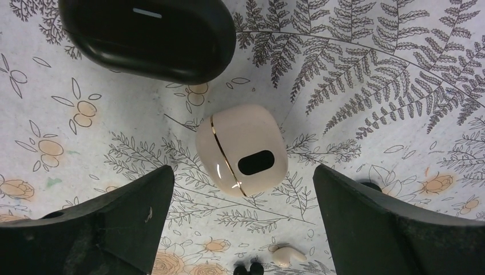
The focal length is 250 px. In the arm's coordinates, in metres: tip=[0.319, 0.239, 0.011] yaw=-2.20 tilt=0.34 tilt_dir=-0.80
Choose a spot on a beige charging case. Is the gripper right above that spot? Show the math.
Beige charging case: pixel (241, 149)
Where the gripper would land: (243, 170)
Offset right in the picture: about -0.001 m
Offset up in the picture: about 0.025 m
Picture right, in the arm's axes = (cos(yaw), sin(yaw)) = (cos(-2.20), sin(-2.20)) = (-0.589, -0.808)
Picture up, in the arm's axes = (-sin(yaw), cos(yaw)) = (0.808, -0.589)
Move = offset right * picture right + offset up * picture up = -0.001 * (-0.589, -0.808) + 0.025 * (0.808, -0.589) = (0.021, -0.014) m
New position = tip + move = (0.319, 0.239) + (0.021, -0.014) = (0.340, 0.225) m
Distance to move = sqrt(0.021^2 + (-0.014)^2) = 0.025 m
Lined up (within 0.02 m)? 0.025 >= 0.02, so no
